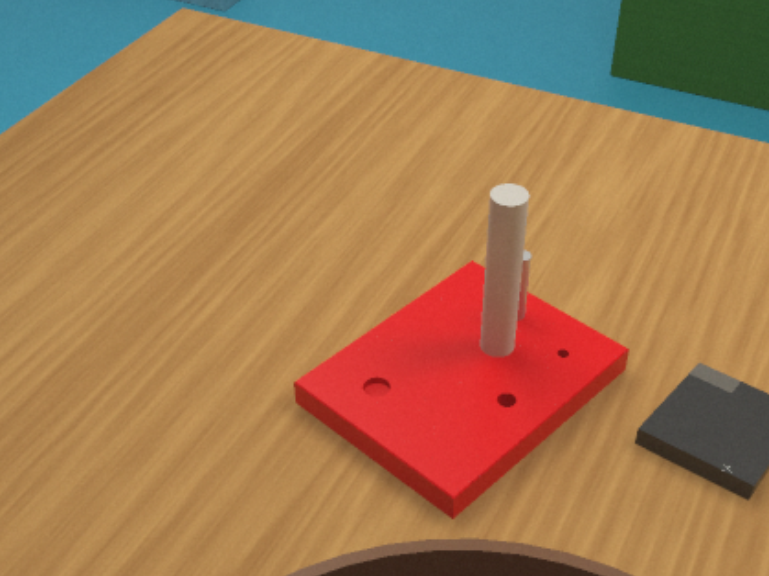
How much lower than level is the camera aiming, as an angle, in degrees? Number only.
40
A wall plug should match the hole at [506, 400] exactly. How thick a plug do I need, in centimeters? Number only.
0.7
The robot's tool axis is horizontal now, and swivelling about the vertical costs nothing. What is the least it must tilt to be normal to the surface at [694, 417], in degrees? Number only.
81
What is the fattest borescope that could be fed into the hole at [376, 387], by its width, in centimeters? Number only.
1.0
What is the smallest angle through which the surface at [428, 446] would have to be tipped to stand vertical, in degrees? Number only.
90
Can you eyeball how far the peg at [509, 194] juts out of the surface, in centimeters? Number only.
6.8
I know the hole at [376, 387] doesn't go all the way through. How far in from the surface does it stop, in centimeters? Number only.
0.3
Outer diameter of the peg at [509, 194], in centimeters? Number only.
1.3
